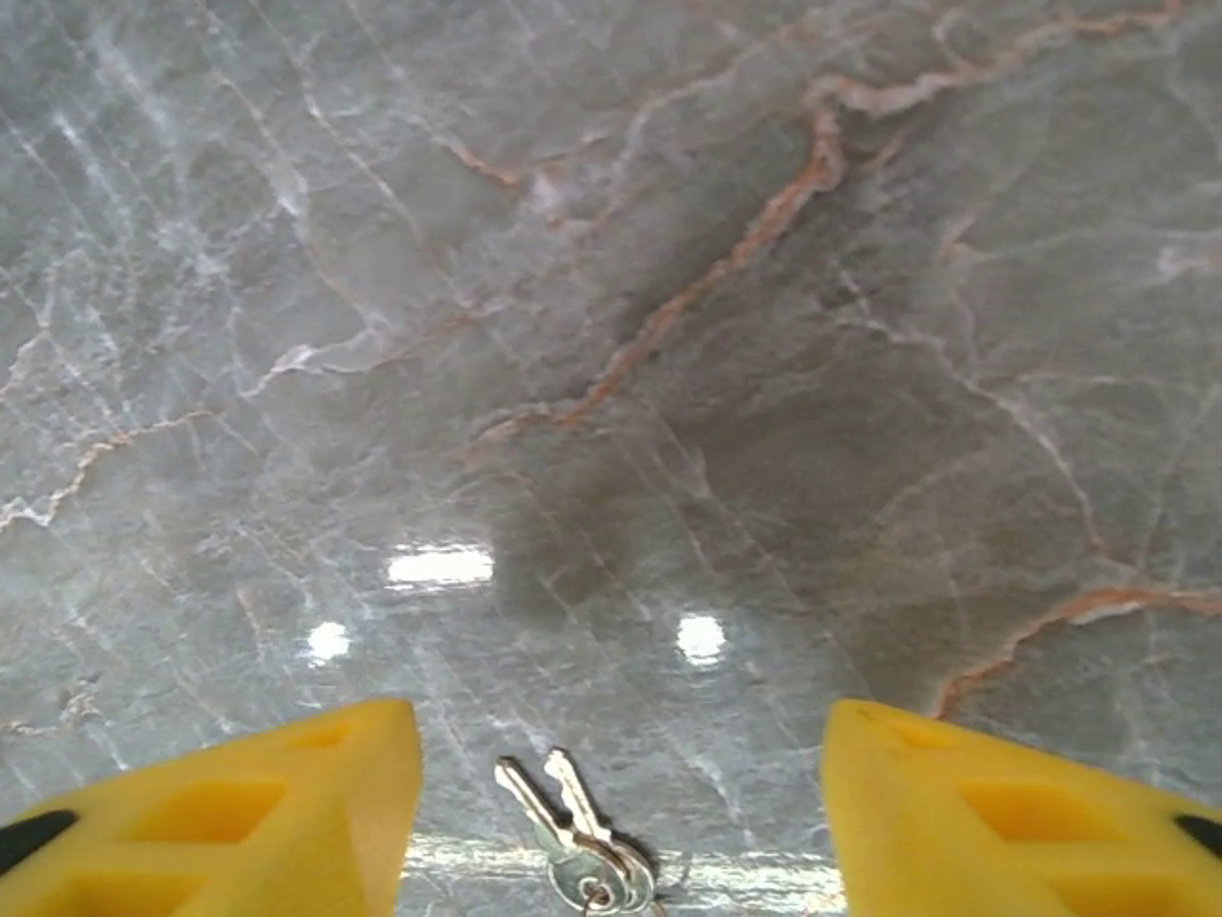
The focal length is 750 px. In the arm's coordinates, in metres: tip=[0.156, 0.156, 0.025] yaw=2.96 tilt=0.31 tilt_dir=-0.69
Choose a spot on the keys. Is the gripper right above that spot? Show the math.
Keys: pixel (573, 841)
Spot straight below the gripper: (648, 668)
Error right in the image ≈ -0.010 m
Error up in the image ≈ -0.032 m
Image right, in the arm's axes = (cos(yaw), sin(yaw)) = (cos(2.96), sin(2.96)) = (-0.984, 0.181)
Image up, in the arm's axes = (-sin(yaw), cos(yaw)) = (-0.181, -0.984)
Move = error right × image right + error up × image up = -0.010 × (-0.984, 0.181) + (-0.032) × (-0.181, -0.984) = (0.016, 0.030) m
Target = tip + move = (0.156, 0.156) + (0.016, 0.030) = (0.172, 0.186) m
Length of the move = √(0.016² + 0.030²) = 0.034 m
Lined up (within 0.02 m)? 0.034 ≥ 0.02, so no
